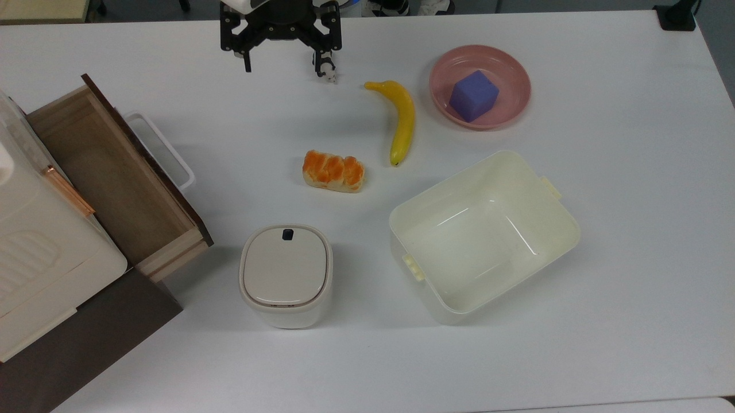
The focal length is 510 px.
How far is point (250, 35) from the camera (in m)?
0.626
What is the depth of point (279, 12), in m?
0.559
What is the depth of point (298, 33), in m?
0.617
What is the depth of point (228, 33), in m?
0.614
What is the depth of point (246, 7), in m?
0.495
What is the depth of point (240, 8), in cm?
49.1
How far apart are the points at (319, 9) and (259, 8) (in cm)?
8.3
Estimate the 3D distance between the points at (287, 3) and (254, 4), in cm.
5.9
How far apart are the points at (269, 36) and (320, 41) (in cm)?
6.7
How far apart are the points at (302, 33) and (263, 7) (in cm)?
7.2
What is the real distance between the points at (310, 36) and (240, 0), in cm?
15.8
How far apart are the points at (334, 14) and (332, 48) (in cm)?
5.5
